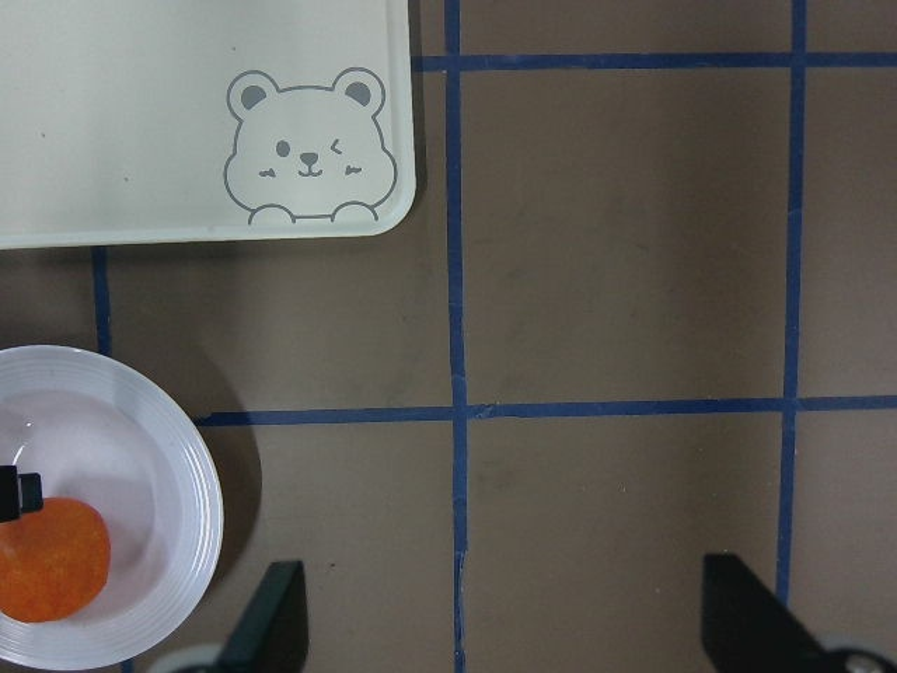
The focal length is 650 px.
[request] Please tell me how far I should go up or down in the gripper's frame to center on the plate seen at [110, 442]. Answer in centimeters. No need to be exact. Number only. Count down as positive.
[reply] 5
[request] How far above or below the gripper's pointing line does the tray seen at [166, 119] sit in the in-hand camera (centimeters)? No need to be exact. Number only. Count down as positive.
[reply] -17
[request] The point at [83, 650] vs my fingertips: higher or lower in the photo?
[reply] lower
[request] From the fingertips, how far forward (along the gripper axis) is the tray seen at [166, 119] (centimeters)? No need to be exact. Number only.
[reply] 30
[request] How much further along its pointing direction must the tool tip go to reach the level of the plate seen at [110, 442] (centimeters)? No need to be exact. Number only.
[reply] 29
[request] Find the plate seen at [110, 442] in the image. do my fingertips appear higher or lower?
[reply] lower
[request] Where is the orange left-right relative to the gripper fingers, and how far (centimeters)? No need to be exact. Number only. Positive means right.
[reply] -26
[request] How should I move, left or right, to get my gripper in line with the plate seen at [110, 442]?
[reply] left
